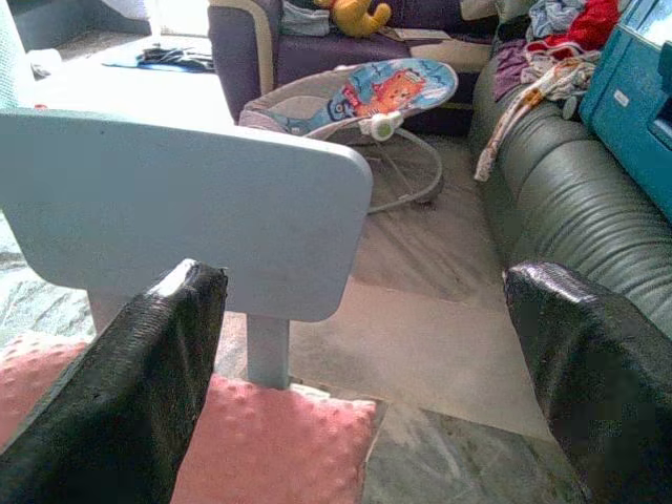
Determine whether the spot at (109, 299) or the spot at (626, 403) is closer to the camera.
spot at (626, 403)

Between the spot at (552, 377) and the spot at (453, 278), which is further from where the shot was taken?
spot at (453, 278)

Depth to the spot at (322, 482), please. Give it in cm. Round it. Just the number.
38

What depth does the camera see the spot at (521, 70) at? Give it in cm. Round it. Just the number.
111

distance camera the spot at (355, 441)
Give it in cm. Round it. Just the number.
42

